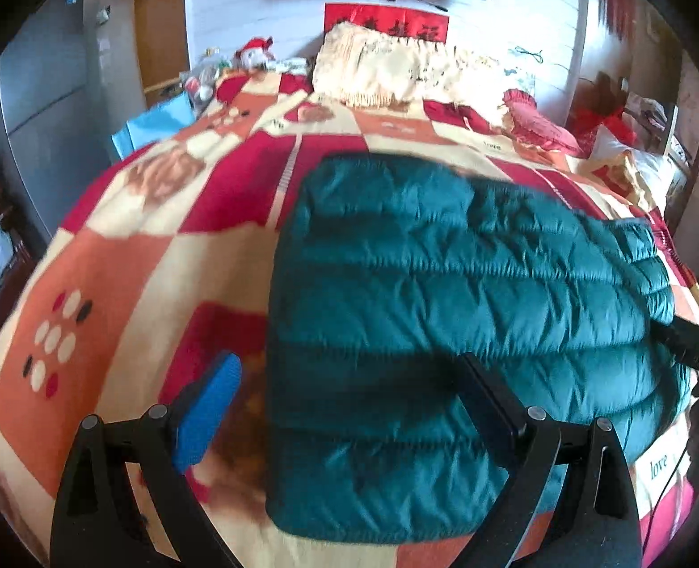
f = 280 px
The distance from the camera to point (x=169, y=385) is 0.165 meters.
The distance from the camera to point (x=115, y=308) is 0.210 meters.
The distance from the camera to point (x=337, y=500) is 0.091 meters.
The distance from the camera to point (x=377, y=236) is 0.145 meters.
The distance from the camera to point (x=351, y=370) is 0.119 meters.
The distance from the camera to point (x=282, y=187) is 0.335 meters.
